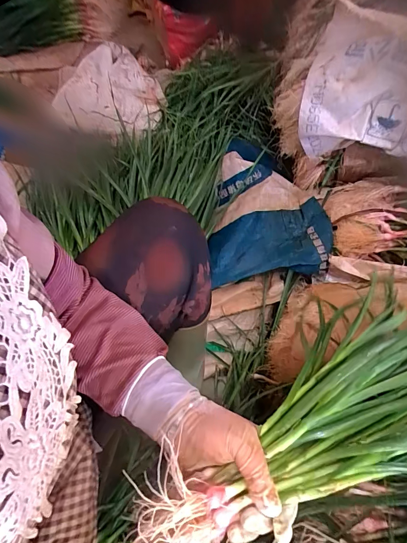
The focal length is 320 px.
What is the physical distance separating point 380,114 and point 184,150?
462 mm

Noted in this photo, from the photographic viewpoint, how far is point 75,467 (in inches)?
11.77

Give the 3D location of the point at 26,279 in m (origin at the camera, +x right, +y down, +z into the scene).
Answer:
(-0.123, 0.005, 0.224)

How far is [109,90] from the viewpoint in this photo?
1.132 m

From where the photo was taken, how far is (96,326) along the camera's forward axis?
32.1 centimetres

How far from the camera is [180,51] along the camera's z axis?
1.300 m

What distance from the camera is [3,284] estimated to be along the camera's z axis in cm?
20.9

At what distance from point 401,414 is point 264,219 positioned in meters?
0.513

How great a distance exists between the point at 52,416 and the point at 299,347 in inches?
15.09

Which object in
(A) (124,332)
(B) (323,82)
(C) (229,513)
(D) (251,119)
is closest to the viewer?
(C) (229,513)

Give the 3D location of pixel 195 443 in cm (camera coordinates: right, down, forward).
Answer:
(-0.7, 14.8, 27.6)

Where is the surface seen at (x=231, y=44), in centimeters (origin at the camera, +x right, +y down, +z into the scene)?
(9.2, -75.1, 106.8)

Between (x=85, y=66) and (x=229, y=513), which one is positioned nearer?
(x=229, y=513)

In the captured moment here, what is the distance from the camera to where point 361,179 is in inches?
30.60

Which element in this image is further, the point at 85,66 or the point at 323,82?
the point at 85,66

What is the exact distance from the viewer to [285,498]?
252 mm

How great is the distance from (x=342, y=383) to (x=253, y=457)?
10.7 centimetres

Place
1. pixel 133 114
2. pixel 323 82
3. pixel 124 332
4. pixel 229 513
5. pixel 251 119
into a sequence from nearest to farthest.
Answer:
1. pixel 229 513
2. pixel 124 332
3. pixel 323 82
4. pixel 251 119
5. pixel 133 114

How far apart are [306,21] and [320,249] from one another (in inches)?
31.01

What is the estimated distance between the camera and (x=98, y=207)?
0.759 m

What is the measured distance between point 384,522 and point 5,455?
410 millimetres

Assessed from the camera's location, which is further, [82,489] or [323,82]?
[323,82]

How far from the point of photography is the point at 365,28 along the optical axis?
59.3 centimetres
